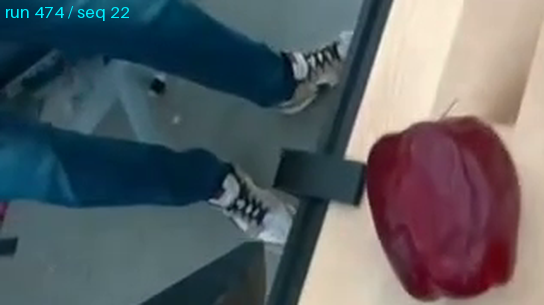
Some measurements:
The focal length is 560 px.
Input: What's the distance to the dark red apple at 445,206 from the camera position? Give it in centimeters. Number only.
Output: 22.4
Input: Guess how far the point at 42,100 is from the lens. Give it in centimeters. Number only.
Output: 127.4
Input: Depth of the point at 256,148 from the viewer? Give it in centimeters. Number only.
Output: 138.7
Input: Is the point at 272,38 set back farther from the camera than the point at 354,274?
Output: Yep.
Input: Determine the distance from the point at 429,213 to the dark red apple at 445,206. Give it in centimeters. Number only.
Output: 0.7
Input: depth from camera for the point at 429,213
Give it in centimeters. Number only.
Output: 22.6
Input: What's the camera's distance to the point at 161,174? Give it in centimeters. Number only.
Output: 108.3
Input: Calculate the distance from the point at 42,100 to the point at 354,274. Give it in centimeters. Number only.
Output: 112.4
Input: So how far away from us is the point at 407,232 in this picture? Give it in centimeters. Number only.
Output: 23.1
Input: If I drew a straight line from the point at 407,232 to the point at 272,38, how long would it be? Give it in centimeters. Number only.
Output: 126.7
